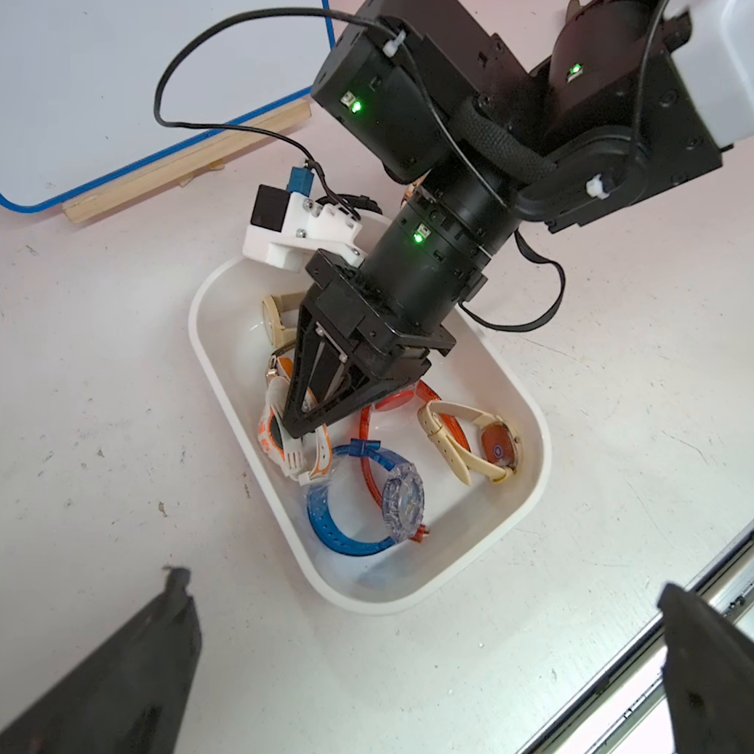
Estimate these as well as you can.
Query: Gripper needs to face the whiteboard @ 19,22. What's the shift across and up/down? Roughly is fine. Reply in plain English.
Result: In the plane perpendicular to the gripper's axis, the tool must move to align with the whiteboard by 0.26 metres left and 0.12 metres up.
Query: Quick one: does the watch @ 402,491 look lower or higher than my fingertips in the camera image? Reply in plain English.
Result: In the camera image, the watch @ 402,491 appears higher than the fingertips.
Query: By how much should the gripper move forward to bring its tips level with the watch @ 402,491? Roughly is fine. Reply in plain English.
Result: Along the tool axis, the watch @ 402,491 sits beyond the tool tip by 0.17 metres.
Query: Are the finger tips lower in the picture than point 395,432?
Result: Yes.
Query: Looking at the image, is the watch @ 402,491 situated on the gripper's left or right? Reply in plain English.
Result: To center on the watch @ 402,491, the arm must translate left.
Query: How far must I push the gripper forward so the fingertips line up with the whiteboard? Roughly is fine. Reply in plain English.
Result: Moving straight along its axis, the tool tip reaches the level of the whiteboard after 0.31 metres.
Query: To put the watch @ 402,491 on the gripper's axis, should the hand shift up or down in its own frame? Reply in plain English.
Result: For pointing at the watch @ 402,491, the required vertical shift in the tool frame is down.
